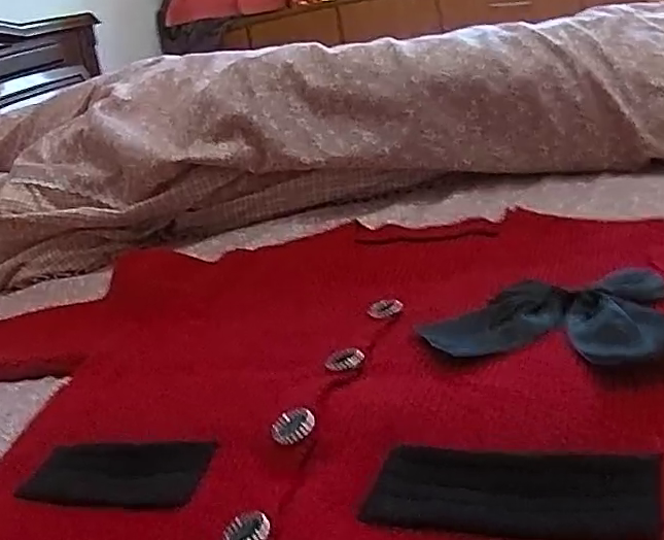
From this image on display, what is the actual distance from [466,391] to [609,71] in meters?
0.45

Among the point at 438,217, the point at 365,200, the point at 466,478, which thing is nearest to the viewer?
the point at 466,478

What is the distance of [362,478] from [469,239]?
290 mm

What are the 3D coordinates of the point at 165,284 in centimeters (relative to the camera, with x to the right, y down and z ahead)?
(-14.4, 0.9, 53.4)

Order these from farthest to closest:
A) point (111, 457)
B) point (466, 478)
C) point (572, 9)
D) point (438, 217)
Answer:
1. point (572, 9)
2. point (438, 217)
3. point (111, 457)
4. point (466, 478)

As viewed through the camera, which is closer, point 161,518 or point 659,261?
point 161,518

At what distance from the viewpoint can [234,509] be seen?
256 mm

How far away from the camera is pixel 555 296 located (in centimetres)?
36.8

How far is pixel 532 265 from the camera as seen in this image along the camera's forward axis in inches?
17.13

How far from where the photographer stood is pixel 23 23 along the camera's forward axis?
180.2 cm

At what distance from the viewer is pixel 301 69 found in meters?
0.66

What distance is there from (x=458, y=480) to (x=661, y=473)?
0.08 m

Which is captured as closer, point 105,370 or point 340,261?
point 105,370

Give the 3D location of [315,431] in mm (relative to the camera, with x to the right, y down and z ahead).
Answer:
(-8, 77, 295)

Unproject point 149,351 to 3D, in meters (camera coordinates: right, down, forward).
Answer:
(-0.132, 0.054, 0.439)

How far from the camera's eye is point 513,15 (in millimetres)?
2122

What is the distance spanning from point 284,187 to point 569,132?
0.30m

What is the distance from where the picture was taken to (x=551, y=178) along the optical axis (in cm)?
62.5

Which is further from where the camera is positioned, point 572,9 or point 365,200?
point 572,9

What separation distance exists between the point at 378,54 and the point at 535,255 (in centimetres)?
30.5

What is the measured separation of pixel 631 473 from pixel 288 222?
0.49 meters

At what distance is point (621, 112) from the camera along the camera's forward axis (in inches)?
22.88

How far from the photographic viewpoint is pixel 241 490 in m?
0.27
